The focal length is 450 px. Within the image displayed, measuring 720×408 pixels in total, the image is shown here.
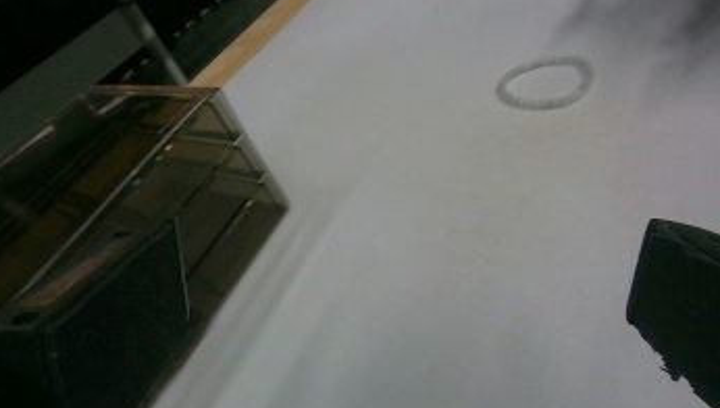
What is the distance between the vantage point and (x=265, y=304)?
0.915 feet

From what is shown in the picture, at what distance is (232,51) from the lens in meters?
0.589

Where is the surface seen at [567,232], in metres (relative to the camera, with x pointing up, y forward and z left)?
(-0.016, 0.252, -0.117)

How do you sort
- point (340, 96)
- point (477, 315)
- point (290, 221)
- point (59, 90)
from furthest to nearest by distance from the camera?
1. point (59, 90)
2. point (340, 96)
3. point (290, 221)
4. point (477, 315)

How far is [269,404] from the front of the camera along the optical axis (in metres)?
0.235

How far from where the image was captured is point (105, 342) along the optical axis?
66 mm

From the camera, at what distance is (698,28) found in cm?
33.4

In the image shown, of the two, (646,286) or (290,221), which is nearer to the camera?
(646,286)

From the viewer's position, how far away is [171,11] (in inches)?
58.78

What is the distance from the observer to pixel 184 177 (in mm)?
252

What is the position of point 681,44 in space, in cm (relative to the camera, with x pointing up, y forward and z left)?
(11.6, 32.7, -23.4)

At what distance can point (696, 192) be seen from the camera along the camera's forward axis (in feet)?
0.806

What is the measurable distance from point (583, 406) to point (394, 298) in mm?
106

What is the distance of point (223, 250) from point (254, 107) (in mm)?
201

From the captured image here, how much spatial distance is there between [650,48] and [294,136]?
283 millimetres

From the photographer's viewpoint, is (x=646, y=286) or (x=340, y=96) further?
(x=340, y=96)

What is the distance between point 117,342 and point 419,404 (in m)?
0.176
